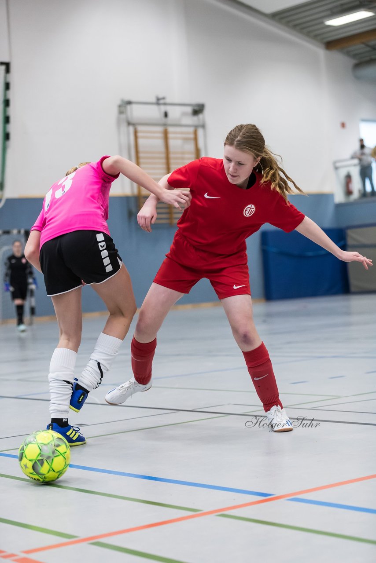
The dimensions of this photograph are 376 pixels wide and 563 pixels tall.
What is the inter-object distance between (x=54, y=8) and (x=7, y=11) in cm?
121

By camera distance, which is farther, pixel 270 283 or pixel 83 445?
pixel 270 283

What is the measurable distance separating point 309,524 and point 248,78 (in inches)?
768

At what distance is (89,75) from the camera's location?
1761 cm

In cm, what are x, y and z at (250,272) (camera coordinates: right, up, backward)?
(174, 24, -2059)

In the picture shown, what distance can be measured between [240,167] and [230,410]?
1.34 m

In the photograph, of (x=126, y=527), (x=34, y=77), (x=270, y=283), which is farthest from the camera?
(x=270, y=283)

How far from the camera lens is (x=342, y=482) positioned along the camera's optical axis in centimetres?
236

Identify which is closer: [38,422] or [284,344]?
[38,422]

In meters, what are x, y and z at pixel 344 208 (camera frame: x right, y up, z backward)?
(4.69, 2.20, -22.19)

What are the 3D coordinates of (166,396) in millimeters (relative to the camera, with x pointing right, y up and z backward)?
(-134, -718, -4625)

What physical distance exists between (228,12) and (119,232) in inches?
272

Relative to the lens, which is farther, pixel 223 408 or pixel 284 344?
pixel 284 344

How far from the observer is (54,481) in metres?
2.67

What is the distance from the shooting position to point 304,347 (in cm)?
732

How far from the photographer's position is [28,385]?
552 centimetres

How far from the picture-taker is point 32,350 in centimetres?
897

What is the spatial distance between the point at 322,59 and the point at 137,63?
670 cm

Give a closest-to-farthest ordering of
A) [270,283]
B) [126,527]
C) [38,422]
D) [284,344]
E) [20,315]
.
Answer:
1. [126,527]
2. [38,422]
3. [284,344]
4. [20,315]
5. [270,283]

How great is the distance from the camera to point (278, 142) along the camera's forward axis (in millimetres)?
21031

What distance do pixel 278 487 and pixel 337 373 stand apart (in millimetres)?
2931

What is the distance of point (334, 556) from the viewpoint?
67.5 inches

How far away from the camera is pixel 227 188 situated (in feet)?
11.6
